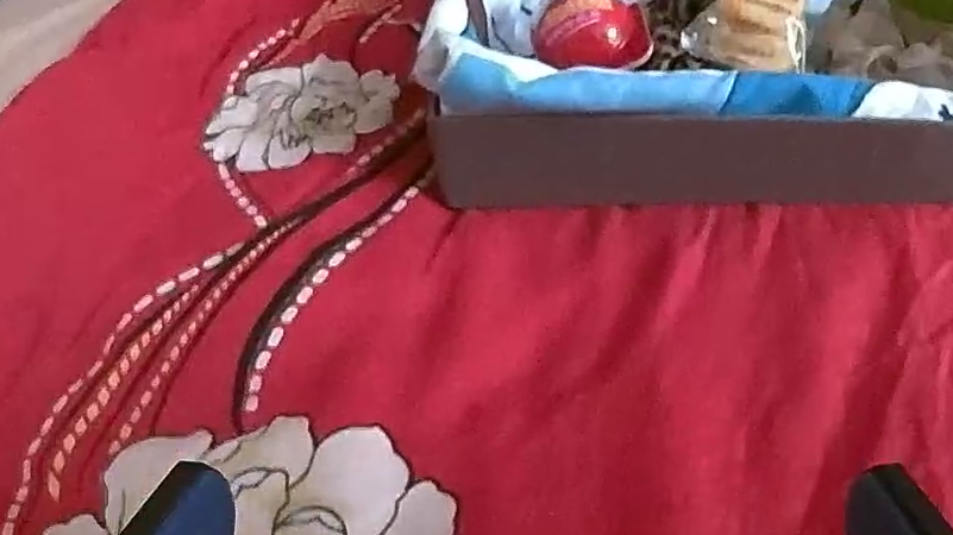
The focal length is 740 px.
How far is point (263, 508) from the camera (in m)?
0.17
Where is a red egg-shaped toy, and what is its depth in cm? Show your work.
Position in the image: (587, 23)
Opposite edges: (536, 22), (646, 24)
Span in pixels = sqrt((646 - 536)**2 + (24 - 22)**2) = 110 px
Real span ~ 4.5 cm
Depth = focal length * real span / span in pixels = 740 * 4.5 / 110 = 30.3 cm
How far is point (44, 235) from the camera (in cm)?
23.5
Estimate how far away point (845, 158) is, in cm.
24.7
